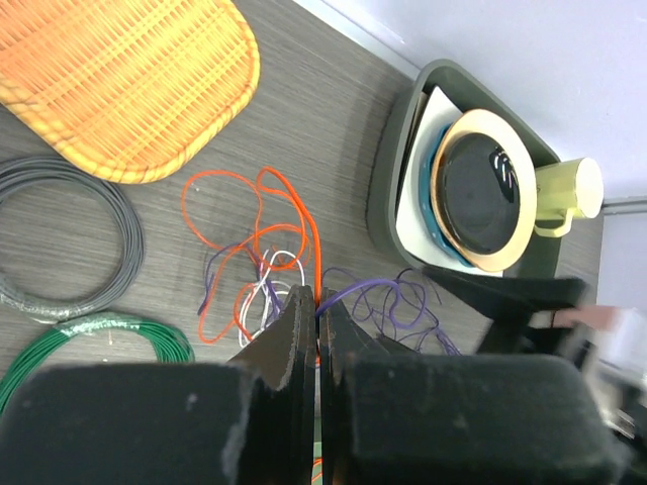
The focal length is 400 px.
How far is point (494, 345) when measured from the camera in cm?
32.3

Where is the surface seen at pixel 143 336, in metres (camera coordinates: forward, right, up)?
(0.331, -0.152, -0.077)

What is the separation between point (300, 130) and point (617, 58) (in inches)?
14.87

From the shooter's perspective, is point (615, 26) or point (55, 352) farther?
point (615, 26)

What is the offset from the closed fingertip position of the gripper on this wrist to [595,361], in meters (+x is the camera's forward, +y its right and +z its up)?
(0.091, 0.170, -0.053)

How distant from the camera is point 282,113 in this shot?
40.8cm

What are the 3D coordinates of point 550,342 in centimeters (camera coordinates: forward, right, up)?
(28.2, 16.2, -7.0)

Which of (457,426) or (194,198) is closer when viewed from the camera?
(457,426)

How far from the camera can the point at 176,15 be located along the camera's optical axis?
338mm

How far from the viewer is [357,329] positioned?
0.318ft

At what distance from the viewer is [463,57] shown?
501 mm

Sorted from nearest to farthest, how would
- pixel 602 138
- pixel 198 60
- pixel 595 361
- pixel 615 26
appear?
pixel 595 361
pixel 198 60
pixel 615 26
pixel 602 138

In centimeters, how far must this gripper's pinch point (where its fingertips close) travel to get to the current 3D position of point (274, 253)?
25.6

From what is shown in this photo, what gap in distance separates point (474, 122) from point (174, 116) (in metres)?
0.345

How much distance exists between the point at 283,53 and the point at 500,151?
29.4 cm

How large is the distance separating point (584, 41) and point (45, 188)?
0.553m

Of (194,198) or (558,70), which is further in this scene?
(558,70)

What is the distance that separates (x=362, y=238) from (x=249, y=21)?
255mm

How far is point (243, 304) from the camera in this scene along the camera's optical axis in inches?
14.99

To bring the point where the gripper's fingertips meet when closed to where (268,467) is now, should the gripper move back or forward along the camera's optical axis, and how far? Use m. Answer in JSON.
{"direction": "back", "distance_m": 0.102}

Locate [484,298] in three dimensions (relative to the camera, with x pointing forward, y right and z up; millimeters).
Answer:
(319, 129, -44)

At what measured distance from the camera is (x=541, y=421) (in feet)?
0.101

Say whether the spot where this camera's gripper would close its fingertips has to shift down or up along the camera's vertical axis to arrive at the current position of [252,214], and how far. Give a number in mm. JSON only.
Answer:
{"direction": "up", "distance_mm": 47}

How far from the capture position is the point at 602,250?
0.857 m

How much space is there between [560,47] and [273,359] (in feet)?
1.751

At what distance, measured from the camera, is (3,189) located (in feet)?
0.909

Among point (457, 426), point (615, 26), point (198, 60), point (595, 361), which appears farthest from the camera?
point (615, 26)
